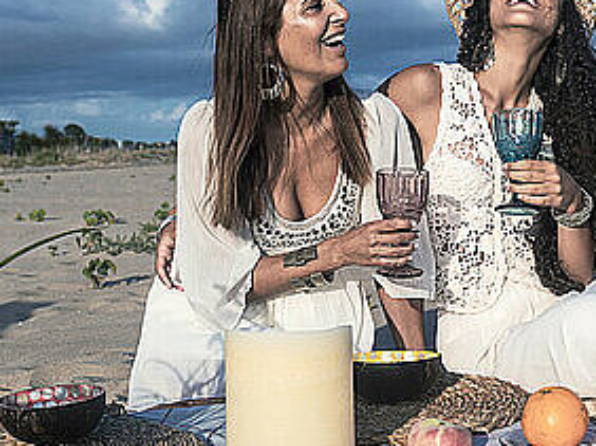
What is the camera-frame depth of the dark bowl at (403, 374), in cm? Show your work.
Edge pixels: (354, 378), (442, 376)
Physical size parallel to the image plane: about 19.8 cm
Apparent size = sqrt((442 - 354)^2 + (378 - 376)^2) = 88 px
Focal length: about 1240 px
Distance from the camera = focal length * physical size / apparent size = 1240 * 19.8 / 88 = 279.0 cm
